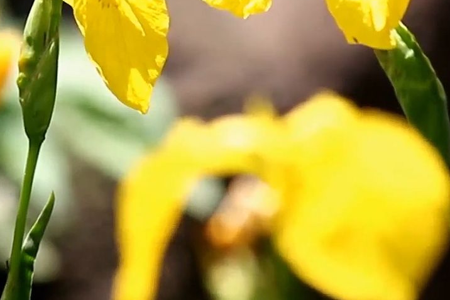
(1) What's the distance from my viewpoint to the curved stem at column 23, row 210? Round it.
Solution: 52 centimeters
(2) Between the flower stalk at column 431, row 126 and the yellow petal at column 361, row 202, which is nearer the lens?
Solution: the yellow petal
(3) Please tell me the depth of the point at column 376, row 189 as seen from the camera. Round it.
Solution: 41 centimeters
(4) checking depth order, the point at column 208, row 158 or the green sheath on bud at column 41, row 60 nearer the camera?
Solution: the point at column 208, row 158
